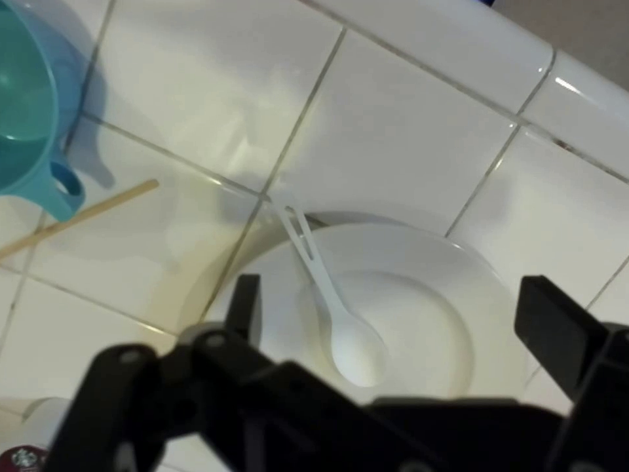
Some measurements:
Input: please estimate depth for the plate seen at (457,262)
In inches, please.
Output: Roughly 11.5 inches
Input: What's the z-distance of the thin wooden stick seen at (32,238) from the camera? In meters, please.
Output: Roughly 0.289 meters
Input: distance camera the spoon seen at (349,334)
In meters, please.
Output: Roughly 0.312 meters
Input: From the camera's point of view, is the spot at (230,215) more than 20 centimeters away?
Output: Yes
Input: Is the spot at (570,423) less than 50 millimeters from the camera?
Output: No
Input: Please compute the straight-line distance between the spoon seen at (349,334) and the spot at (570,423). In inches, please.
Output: Roughly 9.3 inches
